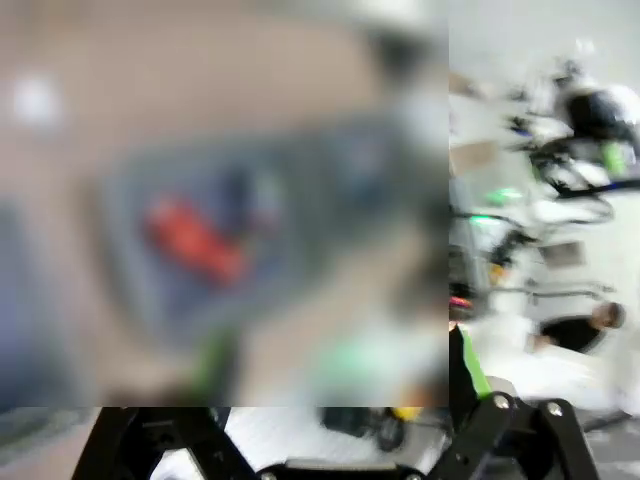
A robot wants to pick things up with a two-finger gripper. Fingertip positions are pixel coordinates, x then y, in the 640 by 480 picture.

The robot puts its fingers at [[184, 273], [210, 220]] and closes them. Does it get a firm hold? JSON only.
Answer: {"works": true}

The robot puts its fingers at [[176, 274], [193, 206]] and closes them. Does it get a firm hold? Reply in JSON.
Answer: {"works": true}

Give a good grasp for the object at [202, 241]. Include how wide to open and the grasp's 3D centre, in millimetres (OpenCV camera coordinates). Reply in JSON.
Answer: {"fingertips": [[175, 270], [210, 219]], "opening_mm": 83, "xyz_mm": [-160, -1, 429]}

